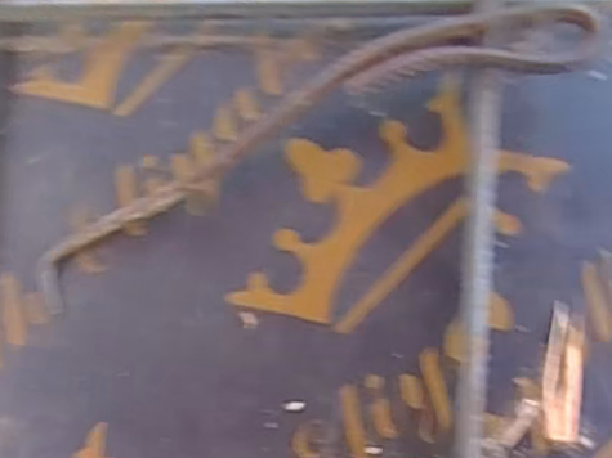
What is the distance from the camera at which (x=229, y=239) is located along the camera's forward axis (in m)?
0.450

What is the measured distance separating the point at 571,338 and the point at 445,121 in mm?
136

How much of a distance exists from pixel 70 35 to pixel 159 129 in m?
0.078

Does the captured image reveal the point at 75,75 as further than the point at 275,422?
Yes

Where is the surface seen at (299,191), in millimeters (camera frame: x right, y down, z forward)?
(-4, -21, 451)

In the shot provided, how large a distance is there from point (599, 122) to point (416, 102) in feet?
0.325

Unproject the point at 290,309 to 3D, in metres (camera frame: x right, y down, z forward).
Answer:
(-0.009, 0.044, 0.441)

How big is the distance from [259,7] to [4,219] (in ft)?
0.626

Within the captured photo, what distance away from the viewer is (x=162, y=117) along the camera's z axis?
0.467 metres

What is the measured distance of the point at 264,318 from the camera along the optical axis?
441 millimetres

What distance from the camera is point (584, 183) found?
445 mm

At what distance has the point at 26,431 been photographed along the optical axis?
1.433ft

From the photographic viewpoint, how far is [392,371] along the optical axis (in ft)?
1.421

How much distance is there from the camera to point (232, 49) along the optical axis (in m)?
0.470

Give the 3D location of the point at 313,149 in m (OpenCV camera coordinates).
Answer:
(0.004, -0.044, 0.455)

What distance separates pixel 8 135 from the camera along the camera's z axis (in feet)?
1.548

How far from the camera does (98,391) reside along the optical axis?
0.440 meters

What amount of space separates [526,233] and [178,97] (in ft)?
0.687

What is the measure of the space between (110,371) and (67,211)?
0.095 meters
